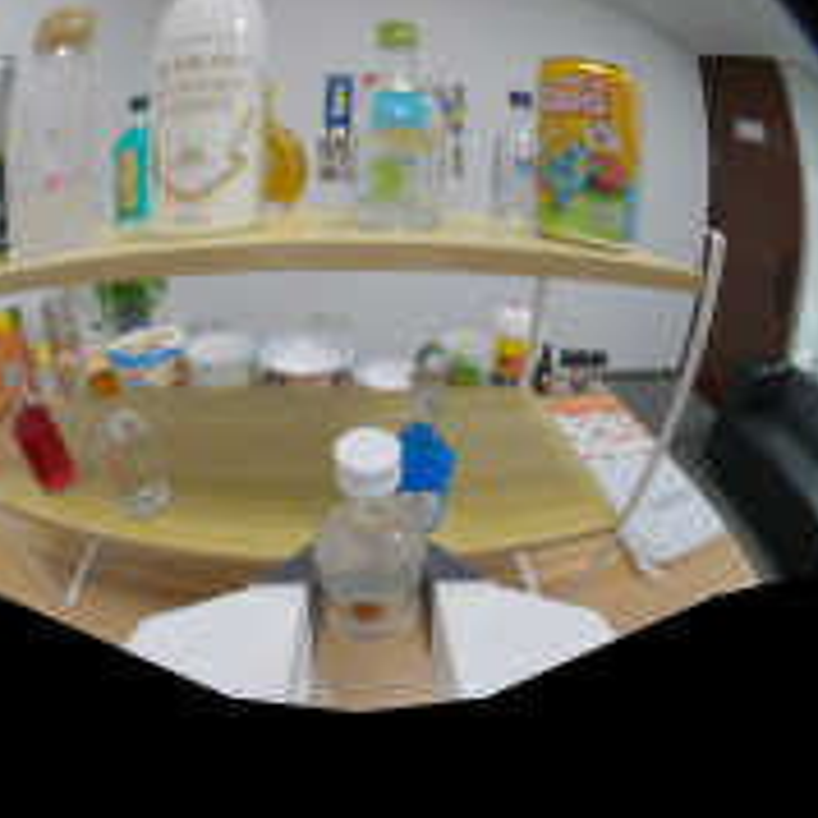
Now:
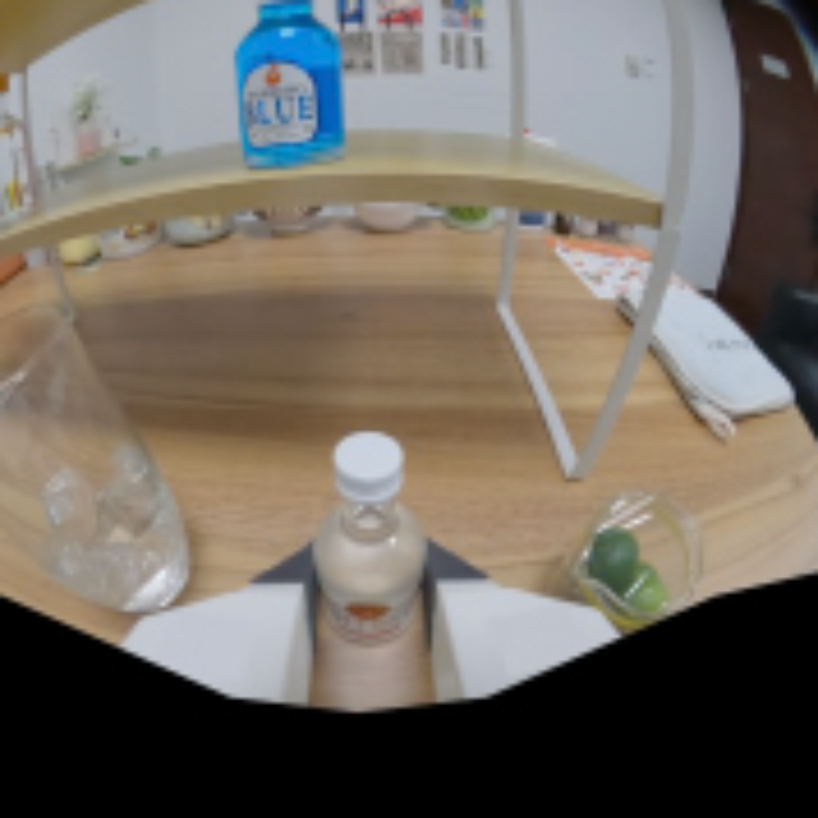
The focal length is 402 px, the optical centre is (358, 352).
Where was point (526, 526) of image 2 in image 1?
hidden
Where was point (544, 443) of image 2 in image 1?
hidden
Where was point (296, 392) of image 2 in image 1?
hidden
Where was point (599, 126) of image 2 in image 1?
hidden
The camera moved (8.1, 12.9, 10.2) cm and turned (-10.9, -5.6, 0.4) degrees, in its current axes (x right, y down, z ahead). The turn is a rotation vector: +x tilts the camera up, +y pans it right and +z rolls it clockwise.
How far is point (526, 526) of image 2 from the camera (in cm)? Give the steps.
Same point in image 1: hidden, so can't triangulate
Depth by eye: about 17.9 cm
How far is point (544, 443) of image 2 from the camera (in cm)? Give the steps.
Same point in image 1: hidden, so can't triangulate
Depth by eye: about 22.4 cm
